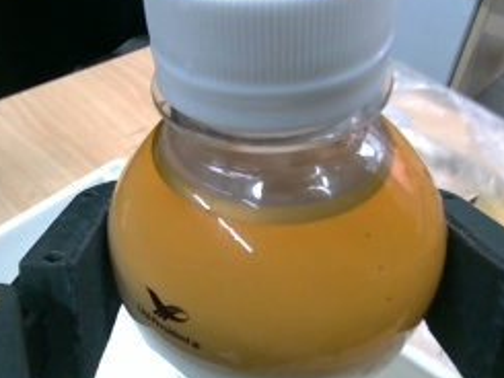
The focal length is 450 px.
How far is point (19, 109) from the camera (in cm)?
46.8
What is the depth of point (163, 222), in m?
0.07
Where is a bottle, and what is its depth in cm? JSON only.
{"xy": [276, 220], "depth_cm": 6.5}
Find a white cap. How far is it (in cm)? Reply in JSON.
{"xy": [270, 7], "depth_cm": 4.9}
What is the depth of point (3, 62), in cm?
120.4
